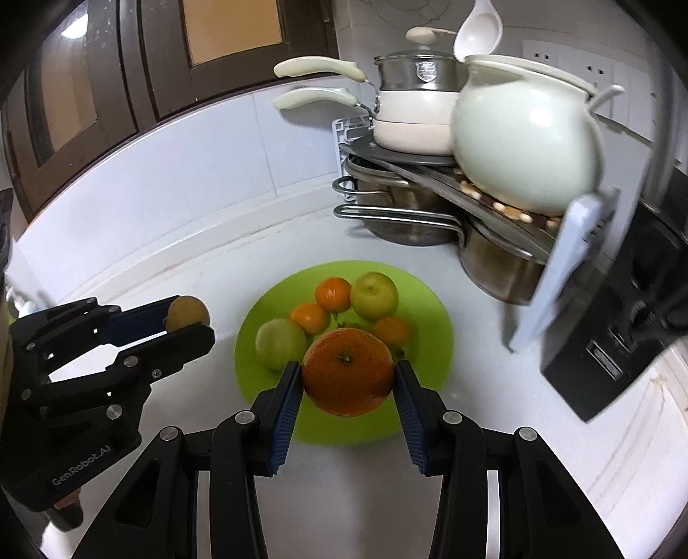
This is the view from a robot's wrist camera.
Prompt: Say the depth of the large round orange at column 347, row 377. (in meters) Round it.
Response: around 0.10 meters

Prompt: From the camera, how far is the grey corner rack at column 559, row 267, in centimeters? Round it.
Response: around 14 centimeters

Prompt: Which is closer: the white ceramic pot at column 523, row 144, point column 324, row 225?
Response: the white ceramic pot at column 523, row 144

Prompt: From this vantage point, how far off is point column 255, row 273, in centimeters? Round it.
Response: around 37 centimeters

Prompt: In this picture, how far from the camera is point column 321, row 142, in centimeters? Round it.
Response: around 41 centimeters

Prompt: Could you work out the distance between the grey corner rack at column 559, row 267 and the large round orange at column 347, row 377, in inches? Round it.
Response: around 6 inches

